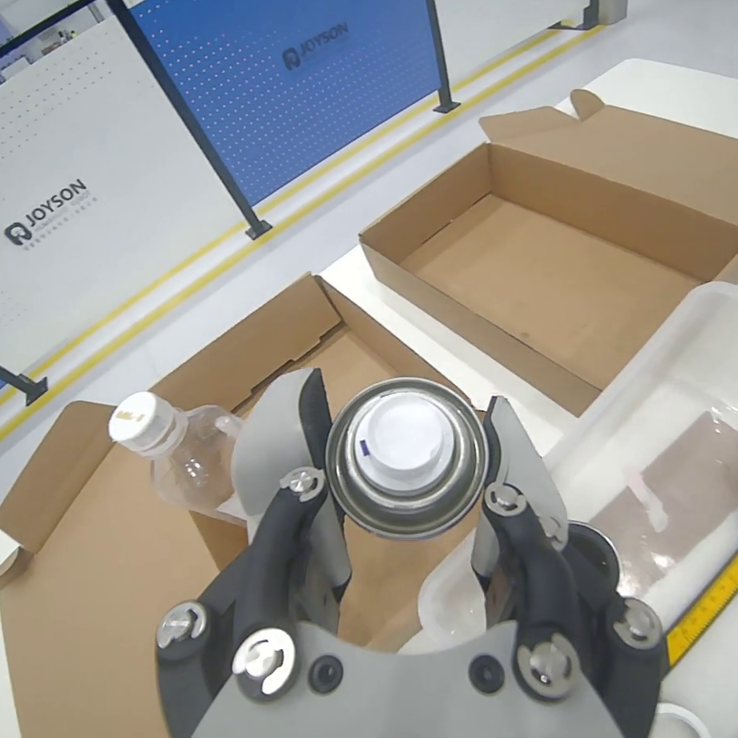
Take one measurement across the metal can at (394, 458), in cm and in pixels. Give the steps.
True size ≈ 4.7 cm
Edges: (326, 458), (487, 458)
Apparent size = 487 - 326 = 161 px
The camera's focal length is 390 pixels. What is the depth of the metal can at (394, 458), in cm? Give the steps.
Distance from the camera = focal length * true size / apparent size = 390 * 4.7 / 161 = 11.4 cm
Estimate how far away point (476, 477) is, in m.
0.109
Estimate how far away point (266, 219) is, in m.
2.201
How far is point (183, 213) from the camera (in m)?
1.954
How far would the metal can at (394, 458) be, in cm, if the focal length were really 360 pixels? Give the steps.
Distance from the camera = focal length * true size / apparent size = 360 * 4.7 / 161 = 10.5 cm
